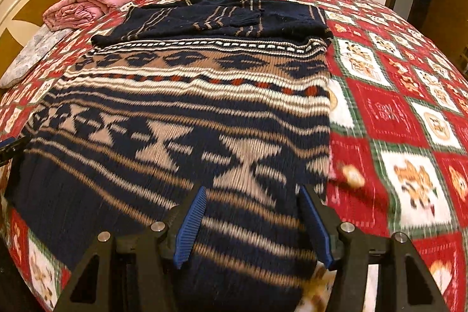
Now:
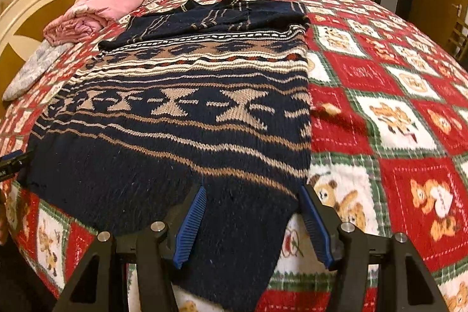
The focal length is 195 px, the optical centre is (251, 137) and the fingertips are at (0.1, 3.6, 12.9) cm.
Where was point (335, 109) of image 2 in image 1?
[358, 177]
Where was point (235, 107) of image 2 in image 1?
[238, 167]
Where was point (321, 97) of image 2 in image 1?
[342, 155]
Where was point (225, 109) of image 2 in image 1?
[225, 168]
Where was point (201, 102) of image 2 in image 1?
[195, 151]
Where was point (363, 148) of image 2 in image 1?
[380, 230]
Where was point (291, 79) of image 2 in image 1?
[310, 131]
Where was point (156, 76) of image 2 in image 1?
[145, 95]
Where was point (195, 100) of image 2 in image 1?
[188, 146]
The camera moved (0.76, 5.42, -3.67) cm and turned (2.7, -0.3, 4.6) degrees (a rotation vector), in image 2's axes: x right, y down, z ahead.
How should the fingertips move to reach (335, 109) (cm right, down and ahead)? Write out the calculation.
In image 1: (358, 177)
Lens distortion: too large to triangulate
Depth ≈ 15.8 cm
Right of the camera ≈ 7.4 cm
Down from the camera ≈ -2.5 cm
From the fingertips = (right, down, depth) - fingertips = (7.4, -2.5, 15.8) - (0.1, 3.6, 12.9) = (7.3, -6.1, 2.9) cm
Between the fingers? no
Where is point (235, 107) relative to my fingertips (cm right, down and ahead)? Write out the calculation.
In image 1: (238, 167)
Lens distortion: small
Without the rotation = (238, 167) rotated by (-2.7, 0.3, -4.6) degrees = (242, 177)
Parallax in y = 177 - 107 = 70 px
Pixels from centre = 177 - 137 = 40 px
Depth = (focal length × move down - pixels from centre × move ahead) / parallax = (195 × 5.42 - 40 × (-3.67)) / 70 = (1056.9 - (-146.8)) / 70 = 1203.7 / 70 = 17.2 cm
Right of the camera = (x - centre x) × depth / focal length = (235 - 251) × 17.2 / 195 = -1.4 cm
Down from the camera = (y - centre y) × depth / focal length = (107 - 137) × 17.2 / 195 = -2.6 cm
From the fingertips = (right, down, depth) - fingertips = (-1.4, -2.6, 17.2) - (0.1, 3.6, 12.9) = (-1.5, -6.2, 4.3) cm
Between the fingers? no
